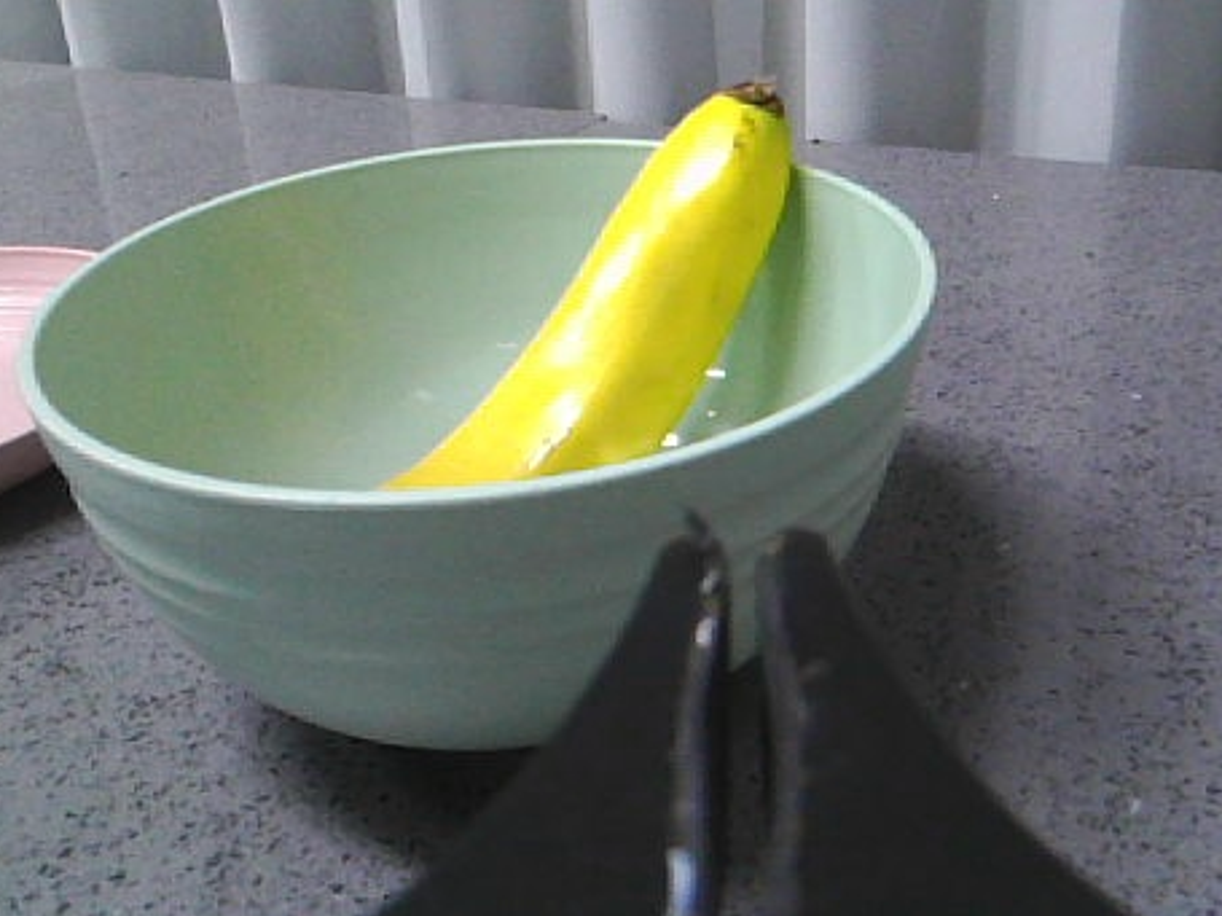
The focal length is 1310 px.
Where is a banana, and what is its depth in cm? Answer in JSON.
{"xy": [613, 366], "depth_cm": 32.8}
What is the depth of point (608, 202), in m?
0.381
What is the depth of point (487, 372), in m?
0.382
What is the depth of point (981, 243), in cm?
56.2
